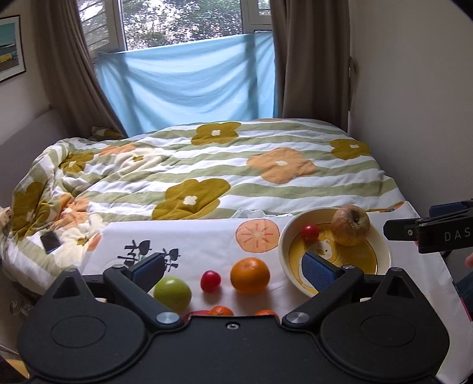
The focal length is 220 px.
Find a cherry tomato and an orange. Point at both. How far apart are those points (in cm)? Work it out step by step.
Cherry tomato: at (210, 281), depth ≈ 31.6 cm
Orange: at (250, 275), depth ≈ 29.7 cm
Difference in the image plane ≈ 5.9 cm
Depth difference = 31.6 - 29.7 = 1.9 cm
Distance = √(difference in the image plane² + depth difference²) = √(5.9² + 1.9²) = 6.2 cm
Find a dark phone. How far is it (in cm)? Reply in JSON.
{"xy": [51, 242], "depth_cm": 66.5}
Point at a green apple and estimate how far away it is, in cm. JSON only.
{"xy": [173, 292], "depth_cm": 27.9}
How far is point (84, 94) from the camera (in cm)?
122.1
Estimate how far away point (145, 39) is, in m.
1.144
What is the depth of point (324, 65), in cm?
115.3
